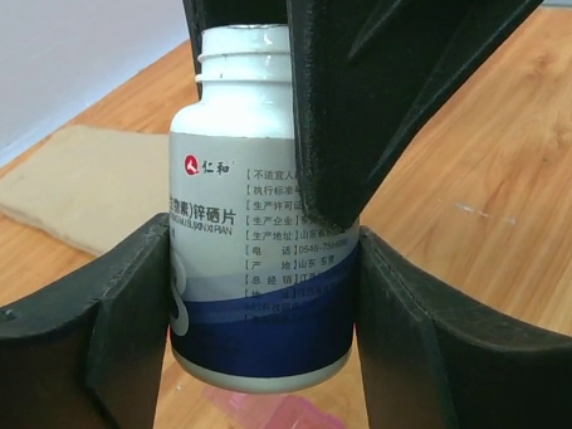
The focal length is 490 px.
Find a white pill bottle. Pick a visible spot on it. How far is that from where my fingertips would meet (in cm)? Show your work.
Where the fingertips would meet: pixel (266, 230), depth ≈ 14.9 cm
White pill bottle: pixel (263, 277), depth ≈ 10.9 cm
Forward = object depth - fingertip depth = 10.9 - 14.9 = -4.0 cm
Right of the fingertips ≈ -0.1 cm
Down from the fingertips ≈ 0.5 cm
Straight-line distance = sqrt(forward^2 + right^2 + down^2) = sqrt((-4.0)^2 + (-0.1)^2 + 0.5^2) = 4.0 cm
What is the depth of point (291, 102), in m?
0.109
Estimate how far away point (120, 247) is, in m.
0.114
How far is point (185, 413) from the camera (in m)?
0.291
